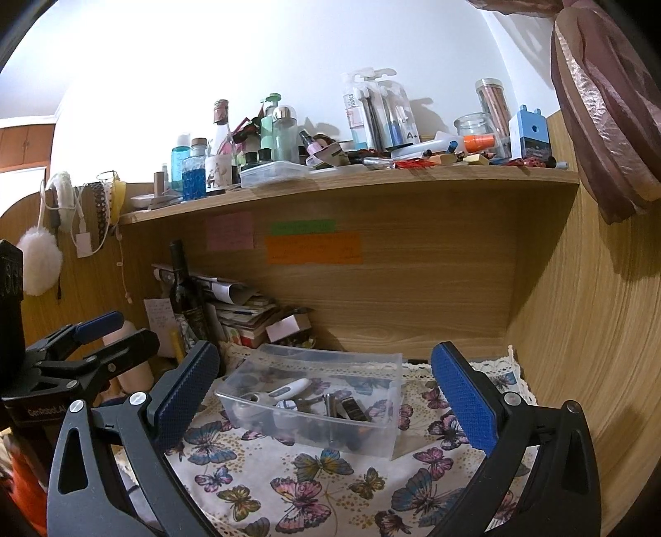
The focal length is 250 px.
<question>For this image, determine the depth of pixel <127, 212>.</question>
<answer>Roughly 41.3 cm</answer>
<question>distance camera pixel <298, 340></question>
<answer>Roughly 52.3 cm</answer>
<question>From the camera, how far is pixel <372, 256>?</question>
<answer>Roughly 49.4 cm</answer>
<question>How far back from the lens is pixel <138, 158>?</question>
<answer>Roughly 65.8 cm</answer>
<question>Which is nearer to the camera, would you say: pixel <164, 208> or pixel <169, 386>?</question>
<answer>Pixel <169, 386></answer>
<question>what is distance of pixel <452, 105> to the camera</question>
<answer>Roughly 37.8 cm</answer>
